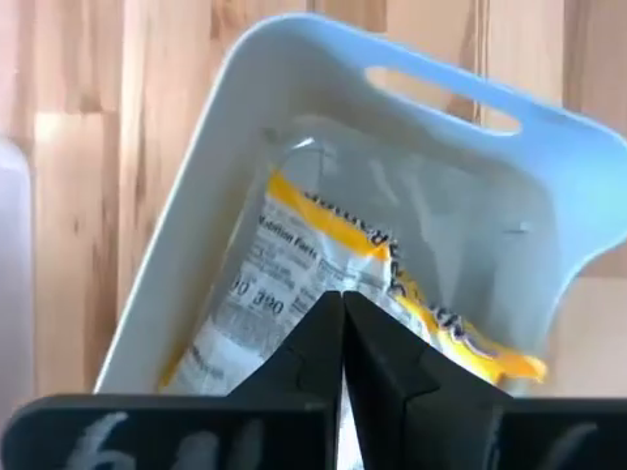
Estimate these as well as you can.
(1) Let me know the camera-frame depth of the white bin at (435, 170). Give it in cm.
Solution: 20.5 centimeters.
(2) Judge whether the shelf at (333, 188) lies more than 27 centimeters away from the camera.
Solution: I can't find the shelf in this picture.
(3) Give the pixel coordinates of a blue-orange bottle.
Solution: The camera can't see the blue-orange bottle from here.
